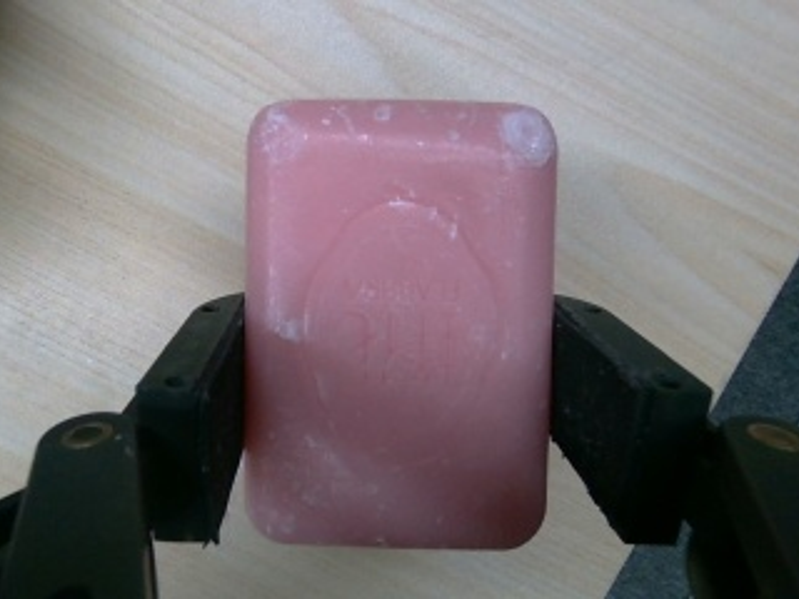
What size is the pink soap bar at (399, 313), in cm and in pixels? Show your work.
Actual span ~ 7.1 cm
Edges: (396, 544), (402, 102)
Span in pixels = sqrt((402 - 396)**2 + (544 - 102)**2) = 442 px
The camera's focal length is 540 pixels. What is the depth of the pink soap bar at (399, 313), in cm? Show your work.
Depth = focal length * actual span / span in pixels = 540 * 7.1 / 442 = 8.7 cm
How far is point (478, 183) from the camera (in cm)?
8.5
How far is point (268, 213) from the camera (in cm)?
8.6
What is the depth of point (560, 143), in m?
0.145
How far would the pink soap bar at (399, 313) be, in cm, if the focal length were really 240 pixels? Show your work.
Depth = focal length * actual span / span in pixels = 240 * 7.1 / 442 = 3.9 cm
